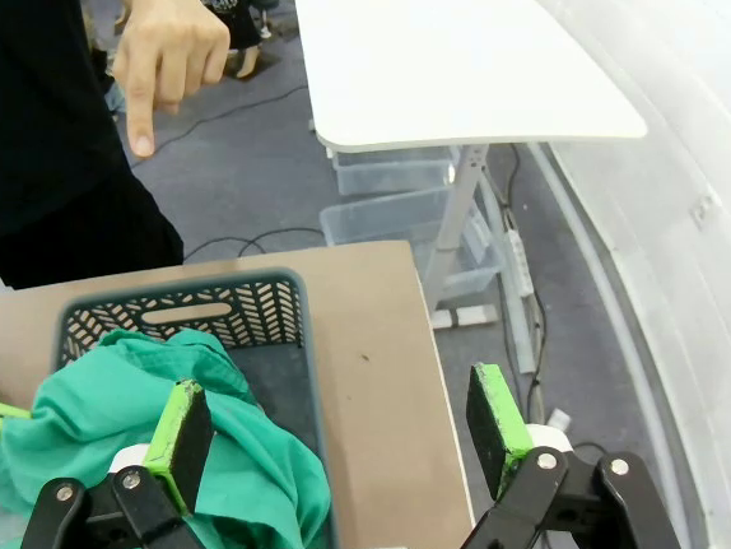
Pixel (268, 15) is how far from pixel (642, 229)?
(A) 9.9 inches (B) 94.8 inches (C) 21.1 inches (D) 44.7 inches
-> B
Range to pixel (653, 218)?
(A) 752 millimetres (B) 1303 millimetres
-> B
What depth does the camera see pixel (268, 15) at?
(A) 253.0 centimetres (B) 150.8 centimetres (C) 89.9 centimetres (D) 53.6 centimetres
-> A
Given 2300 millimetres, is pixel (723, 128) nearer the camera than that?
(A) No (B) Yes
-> B
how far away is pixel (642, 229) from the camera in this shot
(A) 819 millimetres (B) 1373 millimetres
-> B
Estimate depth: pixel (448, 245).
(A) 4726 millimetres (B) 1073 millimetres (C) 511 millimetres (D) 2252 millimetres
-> B
